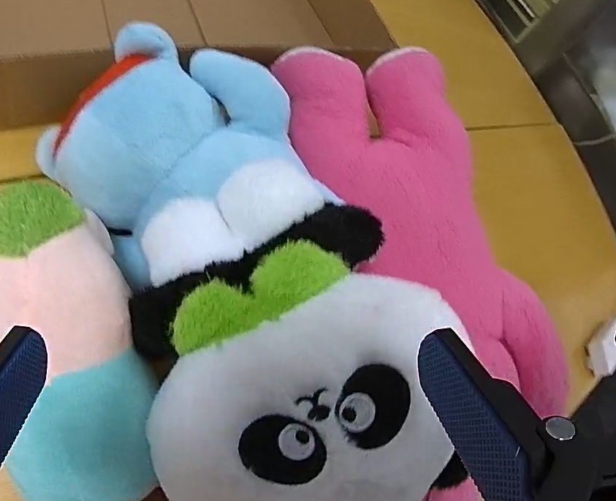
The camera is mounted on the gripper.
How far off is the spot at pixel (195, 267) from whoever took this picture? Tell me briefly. The camera is 23 centimeters from the spot at pixel (195, 267).
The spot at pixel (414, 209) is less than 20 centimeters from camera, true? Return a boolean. False
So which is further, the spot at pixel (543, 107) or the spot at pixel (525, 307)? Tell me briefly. Farther: the spot at pixel (543, 107)
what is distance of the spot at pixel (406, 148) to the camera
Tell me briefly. About 34 centimeters from the camera.
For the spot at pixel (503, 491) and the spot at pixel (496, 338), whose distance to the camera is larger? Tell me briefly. It's the spot at pixel (496, 338).
